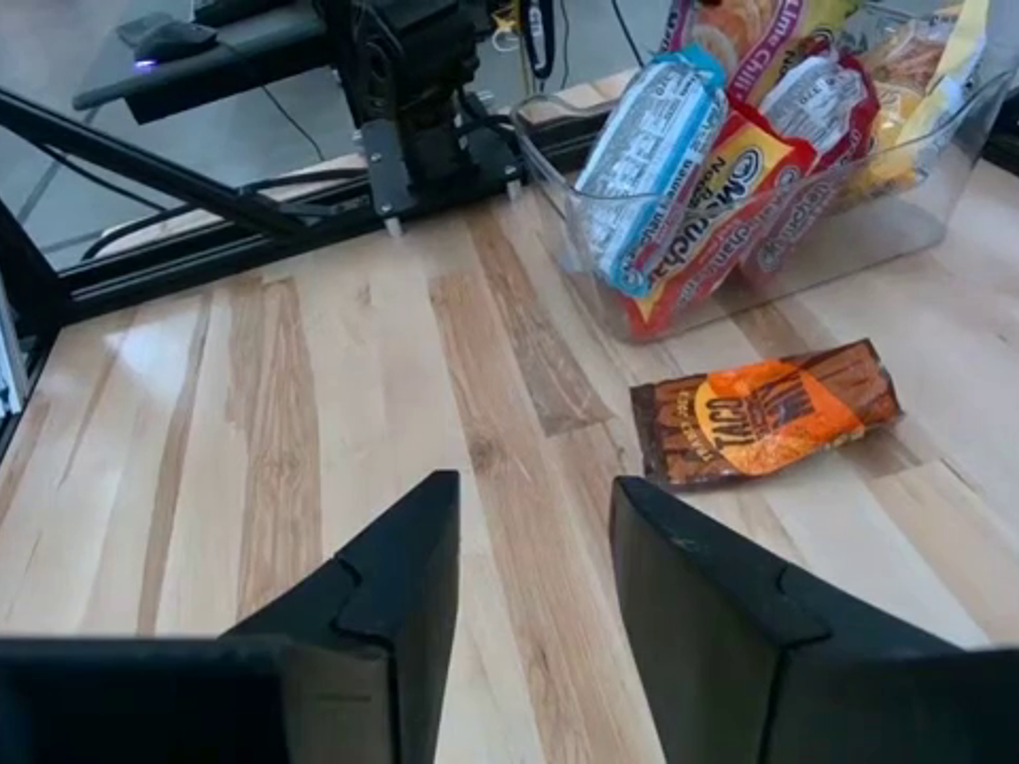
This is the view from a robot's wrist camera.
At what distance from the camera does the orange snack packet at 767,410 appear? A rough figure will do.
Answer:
It's roughly 35 centimeters from the lens.
